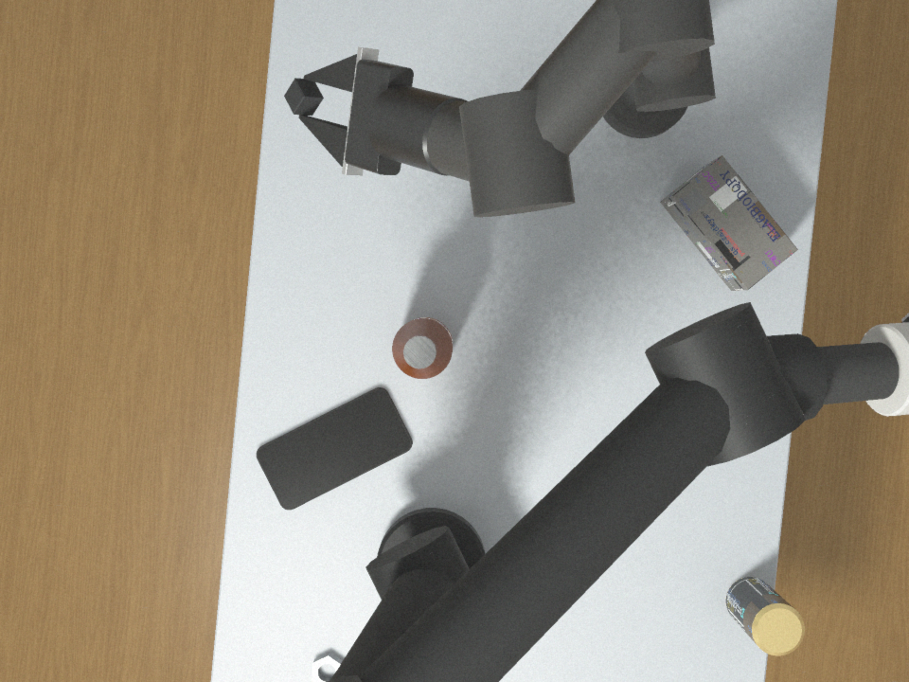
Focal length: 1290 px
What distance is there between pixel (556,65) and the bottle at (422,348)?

A string stretched from pixel (556,65) to the bottle at (422,348) would measure 0.35 m.

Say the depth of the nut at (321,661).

The depth of the nut at (321,661) is 1.41 m.

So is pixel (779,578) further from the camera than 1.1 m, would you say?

yes

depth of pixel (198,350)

Looking through the camera, pixel (198,350) is about 2.11 m away.

